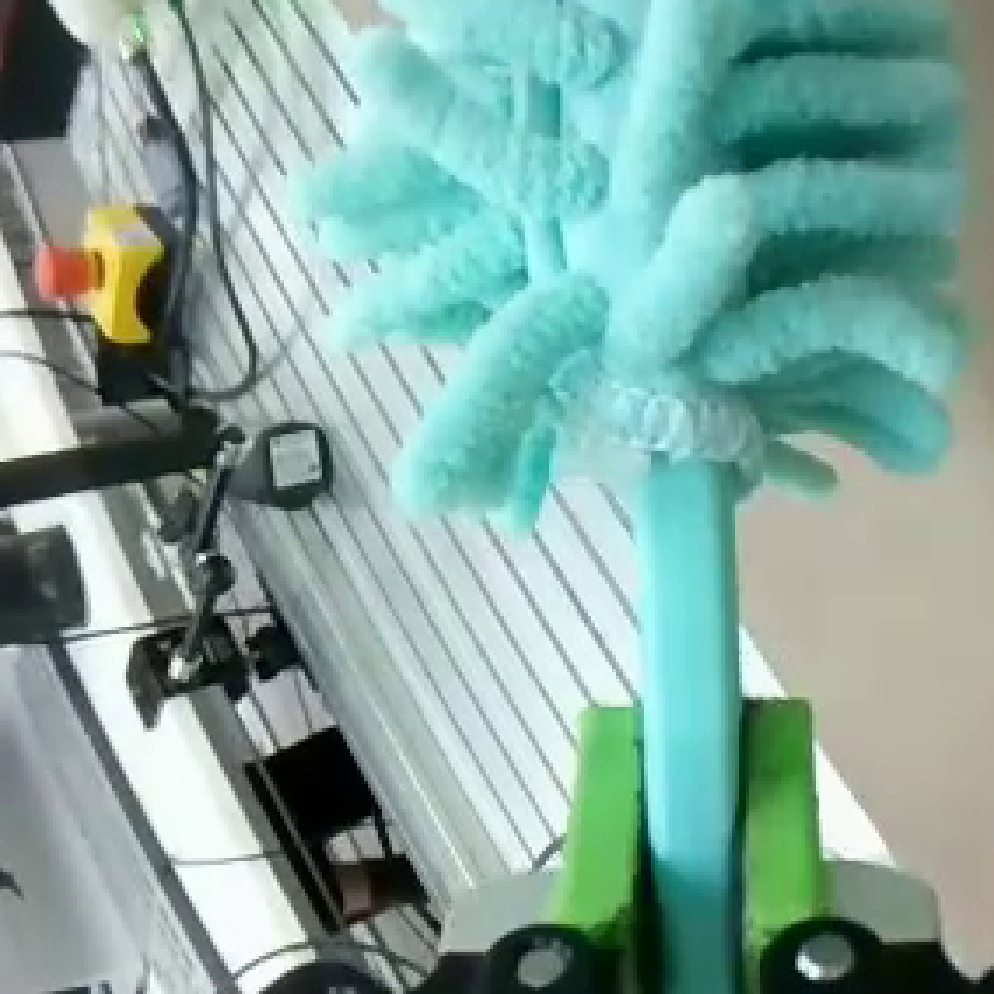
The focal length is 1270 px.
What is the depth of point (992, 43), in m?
0.233
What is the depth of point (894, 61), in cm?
11.9
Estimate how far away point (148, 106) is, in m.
0.861
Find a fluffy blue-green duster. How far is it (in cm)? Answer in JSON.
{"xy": [645, 173], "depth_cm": 11.2}
